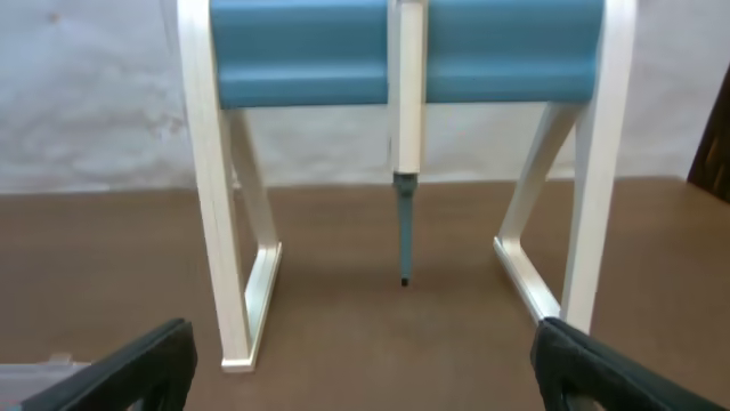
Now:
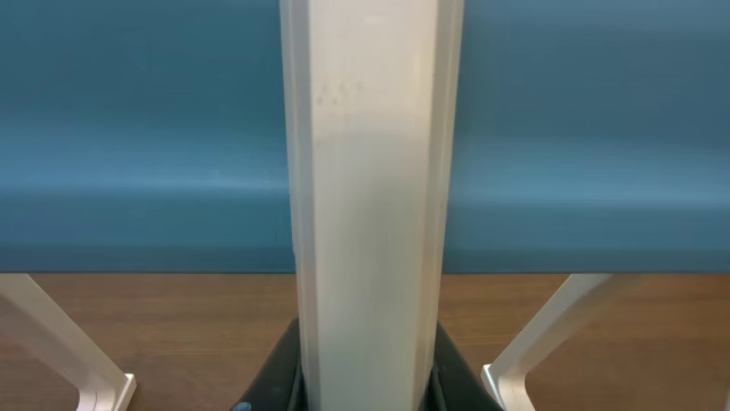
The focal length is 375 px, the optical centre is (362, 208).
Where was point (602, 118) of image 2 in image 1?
[507, 40]
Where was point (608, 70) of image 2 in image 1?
[506, 25]
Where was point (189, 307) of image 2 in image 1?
[307, 214]
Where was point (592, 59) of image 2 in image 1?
[500, 22]
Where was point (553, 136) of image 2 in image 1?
[490, 47]
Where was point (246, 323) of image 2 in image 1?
[345, 221]
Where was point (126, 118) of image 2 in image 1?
[361, 50]
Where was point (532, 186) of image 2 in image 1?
[485, 65]
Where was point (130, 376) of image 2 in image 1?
[280, 244]
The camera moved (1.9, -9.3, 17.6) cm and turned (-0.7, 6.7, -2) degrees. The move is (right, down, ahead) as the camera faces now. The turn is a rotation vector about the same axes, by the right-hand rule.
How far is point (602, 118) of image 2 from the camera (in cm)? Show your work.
In image 1: (507, 40)
Lens distortion: small
With the camera's turn undone = (507, 40) rotated by (0.7, -6.7, 2) degrees = (465, 45)
Disparity in x = 465 - 602 = -137 px
Pixels from centre = 465 - 362 = 103 px
Depth = (focal length * move right - pixels from centre * move ahead) / disparity = (375 * 1.9 - 103 * 17.6) / (-137) = (712.5 - 1812.8) / (-137) = -1100.3 / (-137) = 8.0 cm
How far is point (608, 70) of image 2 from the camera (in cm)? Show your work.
In image 1: (506, 25)
Lens distortion: small
With the camera's turn undone = (506, 25) rotated by (0.7, -6.7, 2) degrees = (464, 31)
Disparity in x = 464 - 608 = -144 px
Pixels from centre = 464 - 362 = 102 px
Depth = (focal length * move right - pixels from centre * move ahead) / disparity = (375 * 1.9 - 102 * 17.6) / (-144) = (712.5 - 1795.2) / (-144) = -1082.7 / (-144) = 7.5 cm
